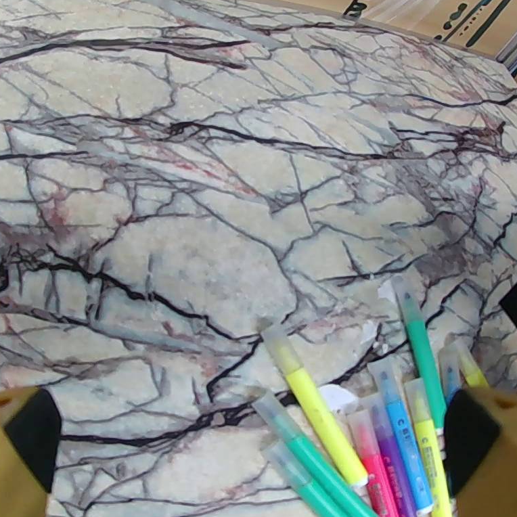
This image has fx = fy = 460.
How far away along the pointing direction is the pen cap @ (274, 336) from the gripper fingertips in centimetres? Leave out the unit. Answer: 16.2
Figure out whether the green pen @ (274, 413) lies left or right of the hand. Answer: right
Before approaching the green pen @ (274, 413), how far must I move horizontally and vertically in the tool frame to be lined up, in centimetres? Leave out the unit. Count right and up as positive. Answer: 2.3, -16.1
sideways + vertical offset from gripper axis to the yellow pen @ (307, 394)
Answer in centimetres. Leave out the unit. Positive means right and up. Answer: 4.6, -15.9
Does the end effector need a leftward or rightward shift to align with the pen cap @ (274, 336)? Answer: right
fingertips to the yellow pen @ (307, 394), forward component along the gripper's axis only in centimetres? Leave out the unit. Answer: 12.4
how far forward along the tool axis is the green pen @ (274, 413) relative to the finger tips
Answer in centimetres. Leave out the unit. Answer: 11.1
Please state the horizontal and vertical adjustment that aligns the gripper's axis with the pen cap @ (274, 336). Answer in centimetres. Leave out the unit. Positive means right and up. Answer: 2.6, -13.9
